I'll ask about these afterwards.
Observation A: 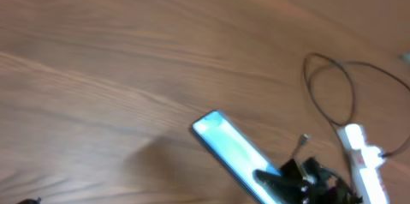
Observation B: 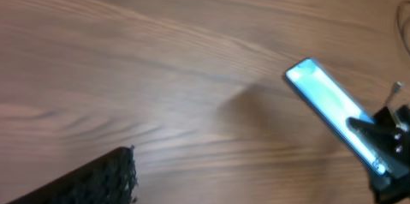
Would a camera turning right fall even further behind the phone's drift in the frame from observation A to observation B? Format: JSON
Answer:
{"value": "no"}
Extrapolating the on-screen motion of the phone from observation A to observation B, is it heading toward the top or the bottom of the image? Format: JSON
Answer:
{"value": "the top"}
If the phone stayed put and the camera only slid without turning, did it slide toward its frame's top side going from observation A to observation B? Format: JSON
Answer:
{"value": "no"}
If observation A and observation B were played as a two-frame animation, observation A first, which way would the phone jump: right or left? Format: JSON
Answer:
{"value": "right"}
